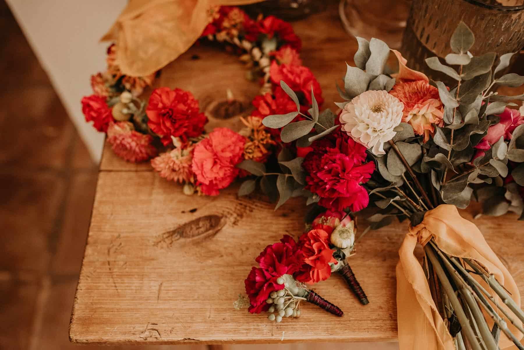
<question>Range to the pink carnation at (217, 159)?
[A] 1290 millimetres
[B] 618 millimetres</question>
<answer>B</answer>
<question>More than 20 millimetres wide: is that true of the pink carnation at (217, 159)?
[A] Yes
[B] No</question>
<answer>A</answer>
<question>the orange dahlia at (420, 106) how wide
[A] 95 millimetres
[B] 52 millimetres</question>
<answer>B</answer>
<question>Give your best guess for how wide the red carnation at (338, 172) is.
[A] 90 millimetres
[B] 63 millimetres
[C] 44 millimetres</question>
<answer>B</answer>
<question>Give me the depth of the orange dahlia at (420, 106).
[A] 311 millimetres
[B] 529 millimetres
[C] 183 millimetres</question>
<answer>B</answer>
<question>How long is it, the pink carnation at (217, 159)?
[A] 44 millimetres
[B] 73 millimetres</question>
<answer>B</answer>
